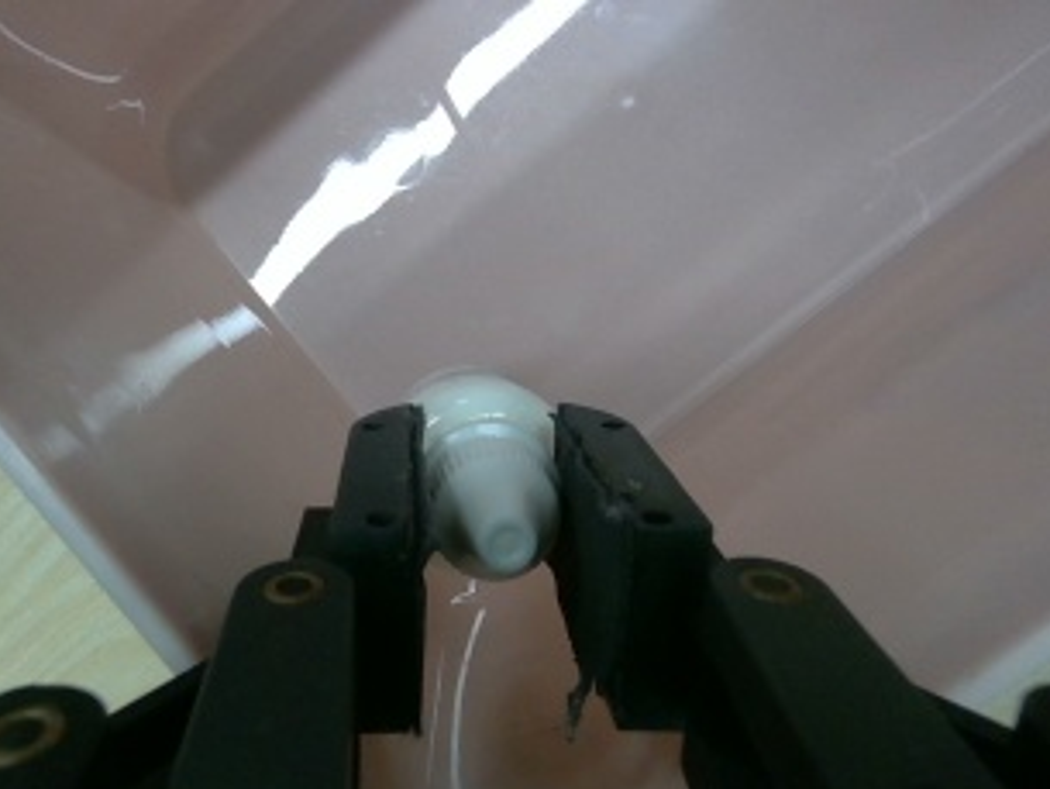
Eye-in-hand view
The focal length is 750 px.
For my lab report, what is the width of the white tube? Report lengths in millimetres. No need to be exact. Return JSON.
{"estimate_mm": 16}
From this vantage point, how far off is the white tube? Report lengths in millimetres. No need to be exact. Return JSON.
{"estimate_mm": 89}
